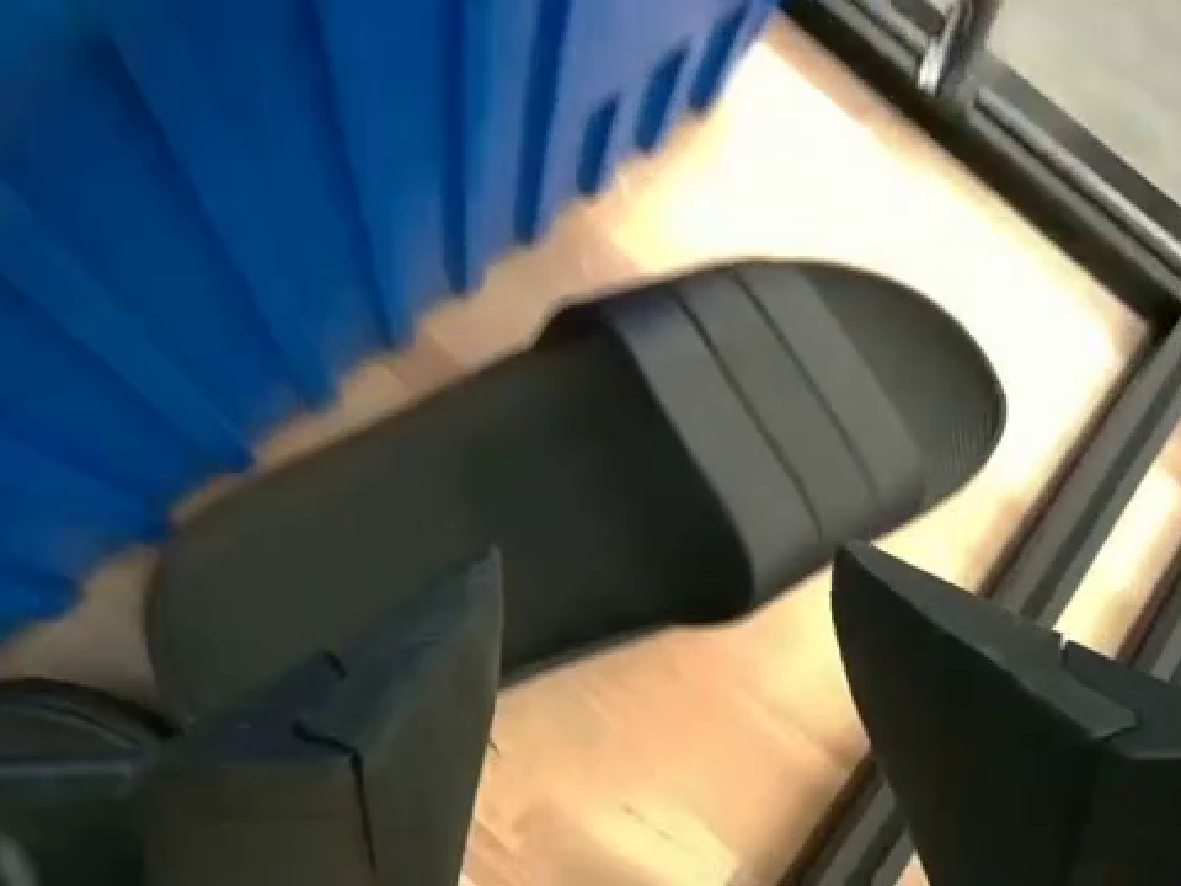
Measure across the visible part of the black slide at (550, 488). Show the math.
True size ≈ 27.6 cm
Edge pixels: (150, 598), (991, 369)
Size in the image = sqrt((991 - 150)^2 + (598 - 369)^2) = 872 px
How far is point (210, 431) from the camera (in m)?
0.211
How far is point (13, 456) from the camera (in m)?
0.151
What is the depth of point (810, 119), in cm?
33.0
